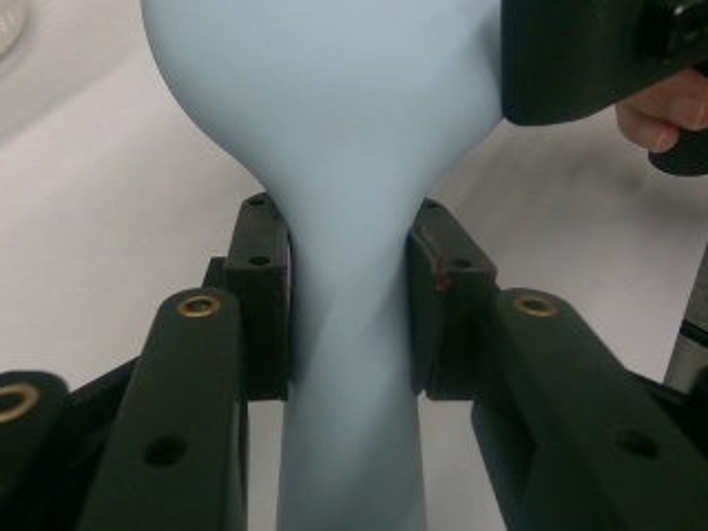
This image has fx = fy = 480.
From where this photo was taken, how far away is the pale blue hairbrush seen at (348,189)? -> It's 8.1 centimeters away.
What depth does the camera see point (304,304) at? -> Point (304,304) sits about 9.2 centimeters away.
Which is nearer in depth, point (518,231) or point (47,350)? -> Point (47,350) is nearer the lens.
